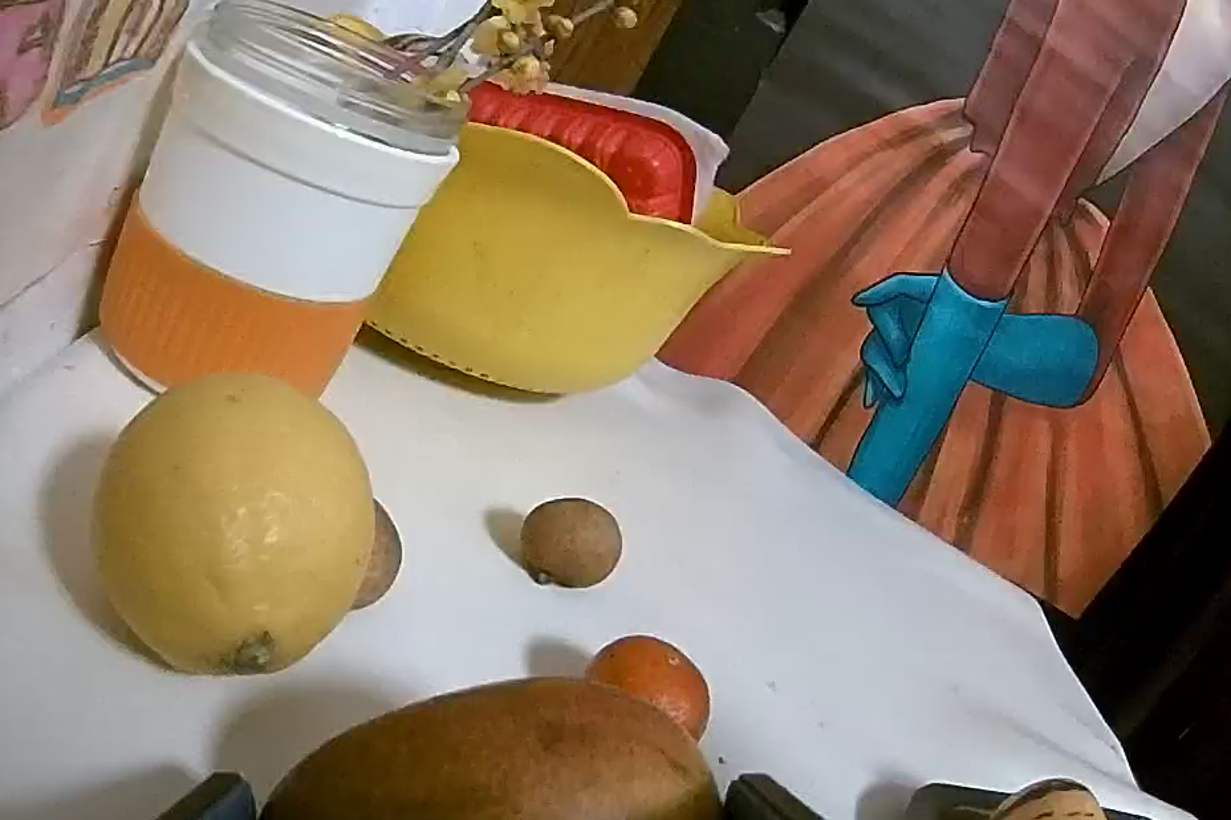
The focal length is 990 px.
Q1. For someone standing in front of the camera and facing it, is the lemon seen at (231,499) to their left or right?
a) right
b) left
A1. a

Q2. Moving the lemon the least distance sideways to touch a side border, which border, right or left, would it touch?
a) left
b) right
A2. a

